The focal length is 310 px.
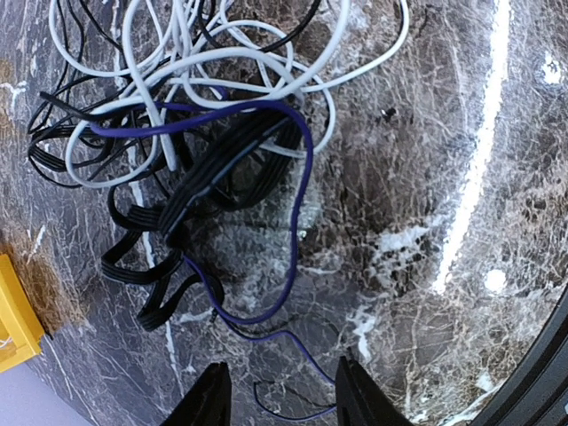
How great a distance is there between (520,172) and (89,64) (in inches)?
8.25

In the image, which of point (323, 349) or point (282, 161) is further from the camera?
point (323, 349)

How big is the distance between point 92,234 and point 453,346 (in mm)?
209

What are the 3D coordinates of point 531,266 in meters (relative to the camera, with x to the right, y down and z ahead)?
(0.101, 0.021, 0.090)

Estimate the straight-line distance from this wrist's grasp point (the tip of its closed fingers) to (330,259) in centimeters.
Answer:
4.9

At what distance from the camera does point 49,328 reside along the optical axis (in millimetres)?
258

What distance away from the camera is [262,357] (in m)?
0.149

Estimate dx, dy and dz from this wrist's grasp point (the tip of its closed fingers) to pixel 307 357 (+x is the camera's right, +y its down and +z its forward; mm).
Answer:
(13, 16, 46)

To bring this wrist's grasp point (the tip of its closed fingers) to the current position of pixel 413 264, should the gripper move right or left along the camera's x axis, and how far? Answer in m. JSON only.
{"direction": "right", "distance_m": 0.050}

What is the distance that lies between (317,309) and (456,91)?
10.3 centimetres

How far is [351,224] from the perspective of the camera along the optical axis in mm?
112

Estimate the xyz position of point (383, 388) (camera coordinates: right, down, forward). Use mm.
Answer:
(54, 87, 130)

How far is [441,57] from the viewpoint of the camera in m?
0.083

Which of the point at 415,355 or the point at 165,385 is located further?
the point at 165,385

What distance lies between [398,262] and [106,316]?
0.658 feet

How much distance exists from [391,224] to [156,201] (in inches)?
4.23

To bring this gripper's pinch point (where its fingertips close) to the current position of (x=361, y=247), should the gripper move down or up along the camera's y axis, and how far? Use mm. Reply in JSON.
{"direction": "up", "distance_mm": 41}

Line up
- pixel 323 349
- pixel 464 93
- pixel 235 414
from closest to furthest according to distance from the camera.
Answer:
1. pixel 464 93
2. pixel 323 349
3. pixel 235 414

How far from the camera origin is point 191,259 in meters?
0.131

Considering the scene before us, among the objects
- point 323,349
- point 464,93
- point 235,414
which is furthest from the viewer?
point 235,414

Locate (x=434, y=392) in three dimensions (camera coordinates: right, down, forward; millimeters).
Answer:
(79, 90, 121)

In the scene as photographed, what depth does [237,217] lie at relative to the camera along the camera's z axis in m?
0.128

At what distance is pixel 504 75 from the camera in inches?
3.02

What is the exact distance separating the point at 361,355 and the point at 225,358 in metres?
0.077

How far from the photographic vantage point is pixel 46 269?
0.213 meters

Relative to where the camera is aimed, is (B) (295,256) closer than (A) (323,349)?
Yes

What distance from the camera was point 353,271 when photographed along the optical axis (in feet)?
0.385
